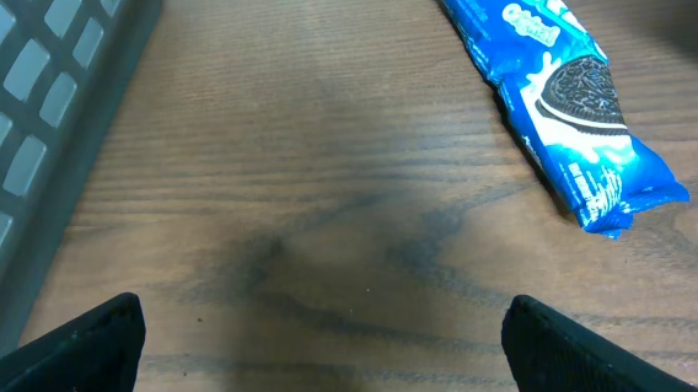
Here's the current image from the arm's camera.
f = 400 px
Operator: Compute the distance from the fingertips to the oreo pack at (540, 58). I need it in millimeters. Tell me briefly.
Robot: About 173 mm straight-line.
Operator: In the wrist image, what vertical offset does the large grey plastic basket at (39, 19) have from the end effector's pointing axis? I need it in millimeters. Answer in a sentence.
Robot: Move 58 mm up.
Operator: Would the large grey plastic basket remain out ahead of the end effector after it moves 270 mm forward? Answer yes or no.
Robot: no
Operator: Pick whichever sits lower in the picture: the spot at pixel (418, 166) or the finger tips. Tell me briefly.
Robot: In the picture, the finger tips appear lower than the spot at pixel (418, 166).
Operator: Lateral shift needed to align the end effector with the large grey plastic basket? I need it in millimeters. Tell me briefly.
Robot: Should be 120 mm to the left.
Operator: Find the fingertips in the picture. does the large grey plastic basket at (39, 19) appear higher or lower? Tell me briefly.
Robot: The large grey plastic basket at (39, 19) is higher in the picture.
